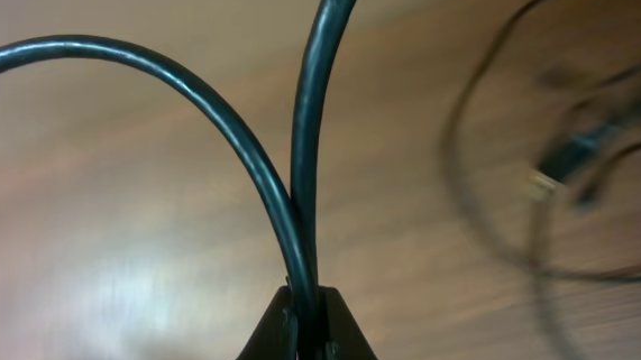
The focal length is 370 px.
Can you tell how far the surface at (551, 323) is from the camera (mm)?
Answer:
357 mm
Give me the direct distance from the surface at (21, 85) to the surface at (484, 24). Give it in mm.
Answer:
594 mm
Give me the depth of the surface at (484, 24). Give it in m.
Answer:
0.479 m
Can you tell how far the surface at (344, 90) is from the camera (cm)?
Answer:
49.2 cm
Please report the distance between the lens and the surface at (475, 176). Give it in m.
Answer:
0.418 m
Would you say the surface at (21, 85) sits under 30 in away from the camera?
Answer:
yes
